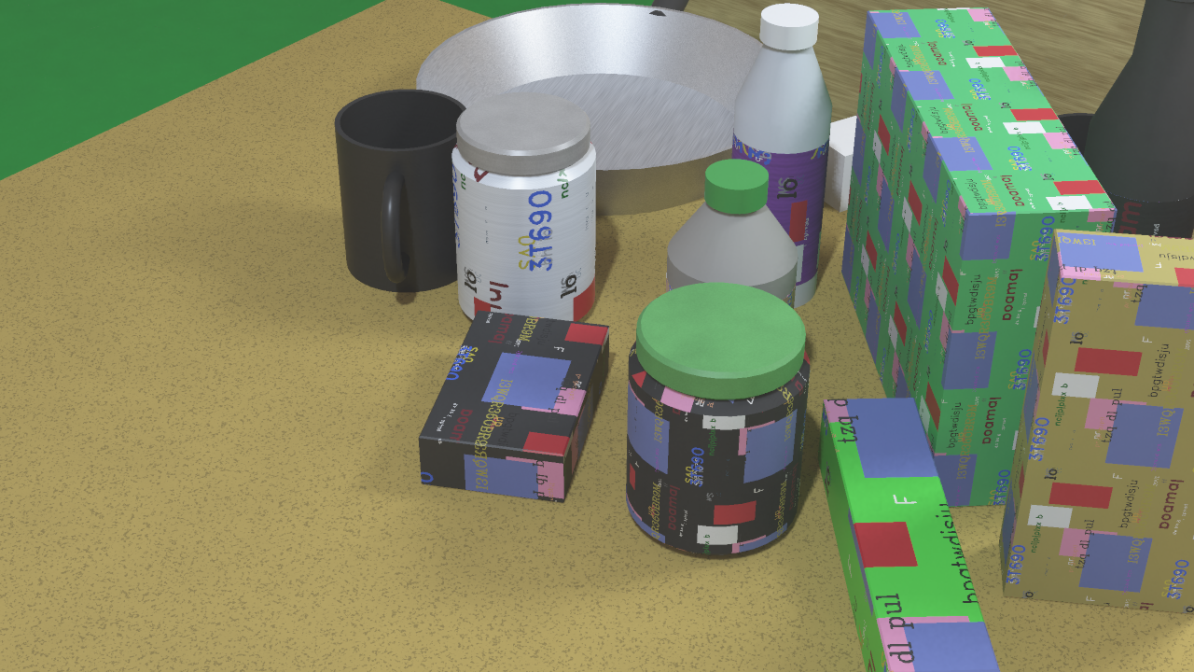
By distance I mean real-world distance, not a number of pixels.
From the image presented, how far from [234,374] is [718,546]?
0.291 meters

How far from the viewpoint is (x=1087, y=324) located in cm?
71.7

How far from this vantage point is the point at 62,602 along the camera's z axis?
2.617ft

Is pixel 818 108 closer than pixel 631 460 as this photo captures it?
No

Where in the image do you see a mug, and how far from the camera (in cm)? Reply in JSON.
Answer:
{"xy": [398, 189], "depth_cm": 95.3}

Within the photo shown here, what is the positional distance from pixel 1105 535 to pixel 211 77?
6.857 ft

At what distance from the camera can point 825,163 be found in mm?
961

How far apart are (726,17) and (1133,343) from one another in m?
0.981

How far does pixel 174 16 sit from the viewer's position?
9.284 ft

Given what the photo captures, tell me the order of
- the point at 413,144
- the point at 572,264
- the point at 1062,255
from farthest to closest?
the point at 413,144
the point at 572,264
the point at 1062,255

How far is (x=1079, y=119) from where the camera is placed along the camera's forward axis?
1.012 meters

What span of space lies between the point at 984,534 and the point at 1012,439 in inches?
1.86

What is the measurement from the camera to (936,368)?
0.827 meters

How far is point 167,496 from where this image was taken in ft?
2.821

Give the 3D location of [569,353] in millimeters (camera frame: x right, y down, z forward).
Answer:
(-14, 9, 909)

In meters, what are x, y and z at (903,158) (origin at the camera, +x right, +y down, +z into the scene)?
(0.151, -0.088, 0.872)

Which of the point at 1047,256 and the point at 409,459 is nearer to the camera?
the point at 1047,256

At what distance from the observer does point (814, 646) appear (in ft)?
2.550

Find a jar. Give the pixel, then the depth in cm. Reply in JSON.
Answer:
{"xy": [716, 417], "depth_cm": 77.4}
